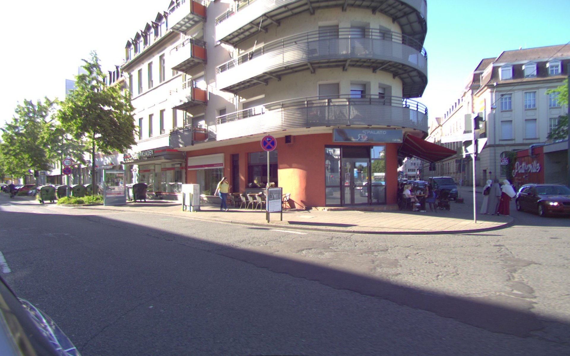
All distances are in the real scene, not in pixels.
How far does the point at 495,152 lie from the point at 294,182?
50884mm

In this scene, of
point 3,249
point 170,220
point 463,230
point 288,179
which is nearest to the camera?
point 3,249

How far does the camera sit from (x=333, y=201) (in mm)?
17326

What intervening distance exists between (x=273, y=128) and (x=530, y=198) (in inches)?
496

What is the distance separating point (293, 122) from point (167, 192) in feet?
52.1

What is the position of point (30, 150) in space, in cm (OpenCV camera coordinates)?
(-3152, -322, 3729)

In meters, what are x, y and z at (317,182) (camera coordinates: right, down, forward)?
(1.80, 0.24, 14.49)

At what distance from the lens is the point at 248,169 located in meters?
18.0

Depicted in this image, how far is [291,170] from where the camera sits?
49.8 ft

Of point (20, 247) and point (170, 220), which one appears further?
point (170, 220)

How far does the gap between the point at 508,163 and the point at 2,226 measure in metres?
51.5

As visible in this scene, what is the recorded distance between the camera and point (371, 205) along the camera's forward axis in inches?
585

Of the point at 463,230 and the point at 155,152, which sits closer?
the point at 463,230

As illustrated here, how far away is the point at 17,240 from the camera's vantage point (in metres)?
8.56

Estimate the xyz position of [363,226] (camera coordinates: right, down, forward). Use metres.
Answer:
(2.94, 1.71, 10.49)

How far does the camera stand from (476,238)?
27.3 feet

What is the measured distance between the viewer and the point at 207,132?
2028cm

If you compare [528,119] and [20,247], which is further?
[528,119]

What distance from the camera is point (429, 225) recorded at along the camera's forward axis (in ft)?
34.0

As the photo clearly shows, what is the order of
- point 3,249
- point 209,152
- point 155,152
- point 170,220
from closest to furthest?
1. point 3,249
2. point 170,220
3. point 209,152
4. point 155,152

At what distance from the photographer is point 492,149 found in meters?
50.9

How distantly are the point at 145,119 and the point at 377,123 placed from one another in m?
22.8

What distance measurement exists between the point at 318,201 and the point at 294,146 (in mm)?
2961
